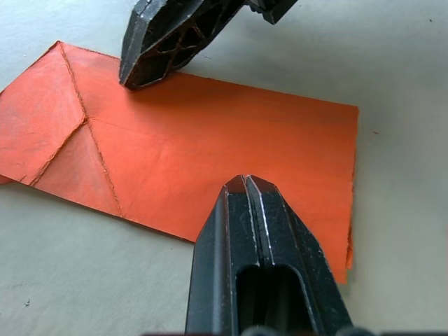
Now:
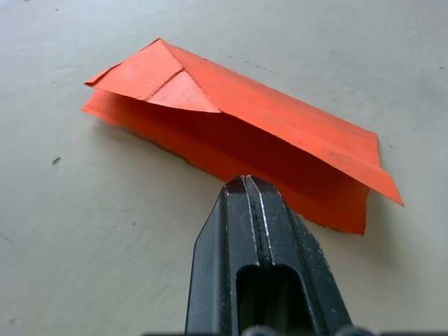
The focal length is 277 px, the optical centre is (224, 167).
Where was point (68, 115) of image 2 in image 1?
out of view
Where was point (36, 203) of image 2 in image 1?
out of view
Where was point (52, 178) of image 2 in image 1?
out of view
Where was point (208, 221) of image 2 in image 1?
on the gripper
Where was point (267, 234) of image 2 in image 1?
on the gripper
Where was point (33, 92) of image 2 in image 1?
out of view
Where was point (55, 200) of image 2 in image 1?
out of view
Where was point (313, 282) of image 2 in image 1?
on the gripper
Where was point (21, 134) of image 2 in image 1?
out of view
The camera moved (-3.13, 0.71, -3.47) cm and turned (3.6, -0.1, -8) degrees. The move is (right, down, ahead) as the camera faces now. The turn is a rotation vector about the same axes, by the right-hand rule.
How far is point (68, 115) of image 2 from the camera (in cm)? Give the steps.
Same point in image 1: out of view, so can't triangulate
Depth ≈ 13.0 cm
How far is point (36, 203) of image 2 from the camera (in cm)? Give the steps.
Same point in image 1: out of view, so can't triangulate
Depth ≈ 10.9 cm
